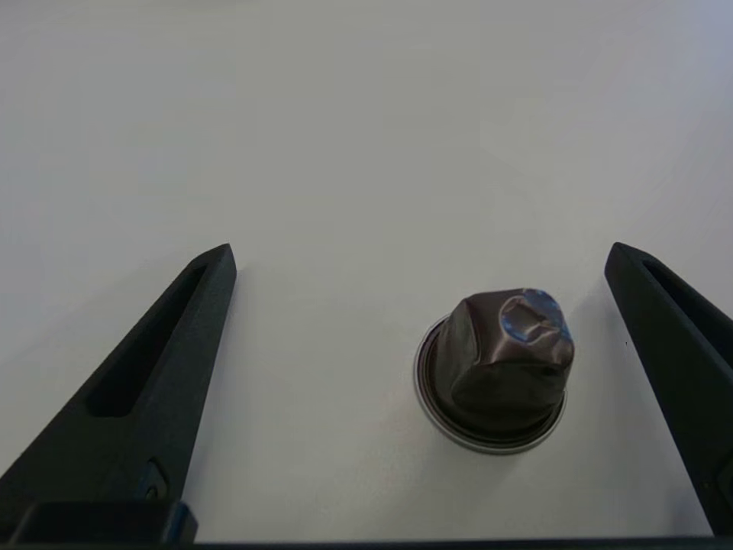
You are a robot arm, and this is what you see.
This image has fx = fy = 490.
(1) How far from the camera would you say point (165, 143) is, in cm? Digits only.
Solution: 17.1
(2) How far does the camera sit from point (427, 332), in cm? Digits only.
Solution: 12.5
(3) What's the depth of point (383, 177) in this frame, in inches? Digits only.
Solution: 6.3
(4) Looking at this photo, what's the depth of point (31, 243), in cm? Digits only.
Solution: 14.7
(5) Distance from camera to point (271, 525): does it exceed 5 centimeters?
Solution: Yes.
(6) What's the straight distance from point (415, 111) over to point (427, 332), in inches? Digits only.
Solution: 3.6
